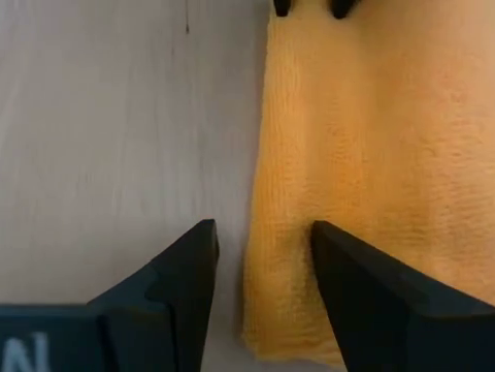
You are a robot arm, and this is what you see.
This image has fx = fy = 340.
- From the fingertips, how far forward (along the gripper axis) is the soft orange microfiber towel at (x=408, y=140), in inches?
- 0.8in
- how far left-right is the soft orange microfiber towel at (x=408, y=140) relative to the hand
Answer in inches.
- Right 2.1in
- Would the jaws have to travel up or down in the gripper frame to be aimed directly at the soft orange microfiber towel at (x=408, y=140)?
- Up
